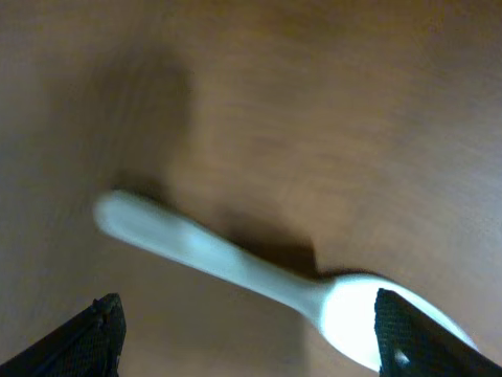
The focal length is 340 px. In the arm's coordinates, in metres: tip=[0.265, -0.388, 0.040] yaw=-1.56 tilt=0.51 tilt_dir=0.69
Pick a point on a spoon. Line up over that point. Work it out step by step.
Spoon: at (335, 302)
Going straight down, the gripper lands at: (276, 272)
Gap right in the image ≈ 0.023 m
Gap up in the image ≈ -0.008 m
Image right, in the arm's axes = (cos(yaw), sin(yaw)) = (cos(-1.56), sin(-1.56)) = (0.011, -1.000)
Image up, in the arm's axes = (-sin(yaw), cos(yaw)) = (1.000, 0.011)
Move = gap right × image right + gap up × image up = 0.023 × (0.011, -1.000) + (-0.008) × (1.000, 0.011) = (-0.008, -0.023) m
Goal = tip + move = (0.265, -0.388) + (-0.008, -0.023) = (0.257, -0.411) m
Length of the move = √((-0.008)² + (-0.023)²) = 0.024 m
Lined up before the move (within 0.02 m)? 0.024 ≥ 0.02, so no
